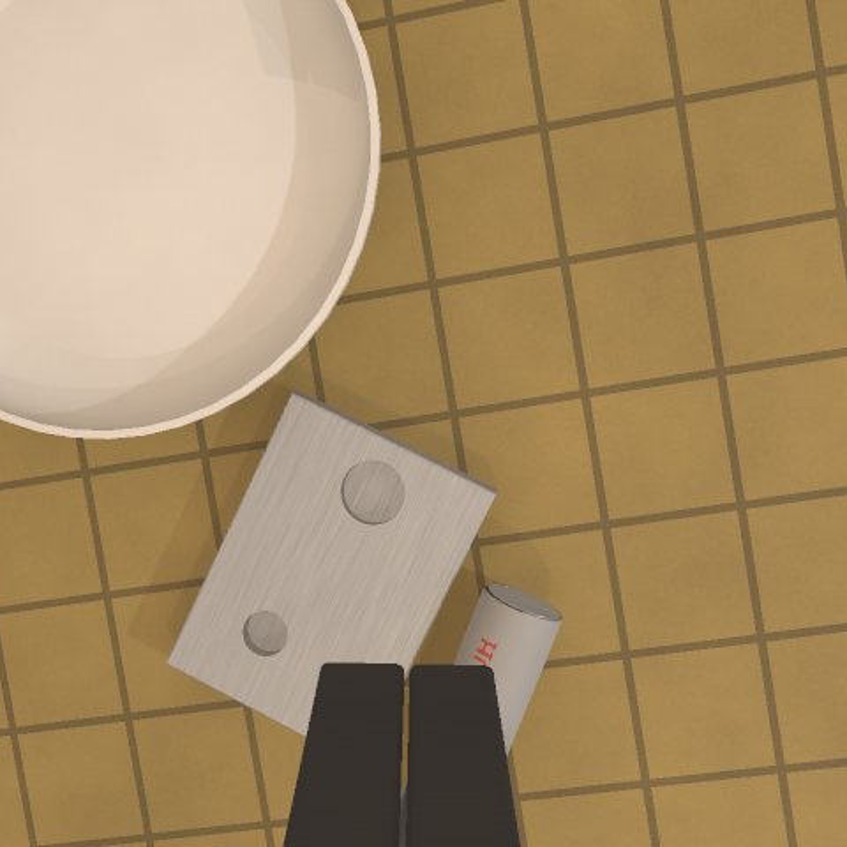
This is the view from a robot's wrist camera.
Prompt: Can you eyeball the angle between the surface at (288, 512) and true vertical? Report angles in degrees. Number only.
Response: 90

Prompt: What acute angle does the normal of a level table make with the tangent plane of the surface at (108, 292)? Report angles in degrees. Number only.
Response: 90

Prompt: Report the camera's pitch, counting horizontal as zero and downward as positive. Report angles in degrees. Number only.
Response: 82

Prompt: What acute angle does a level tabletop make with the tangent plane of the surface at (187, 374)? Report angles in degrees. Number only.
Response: 20

